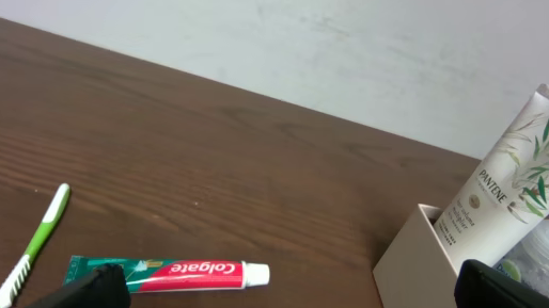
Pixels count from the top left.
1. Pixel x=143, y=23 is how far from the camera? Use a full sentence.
Pixel x=143, y=23 lies at roughly 0.563 m from the camera.
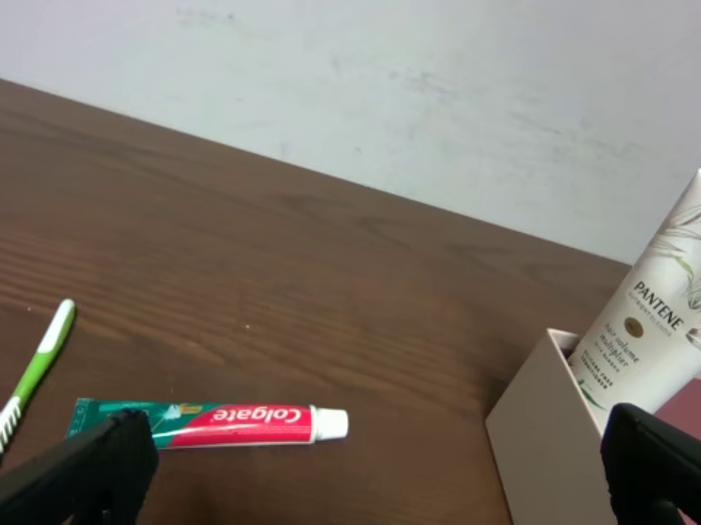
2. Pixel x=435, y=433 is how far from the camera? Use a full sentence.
Pixel x=435, y=433 lies at roughly 0.313 m from the camera.
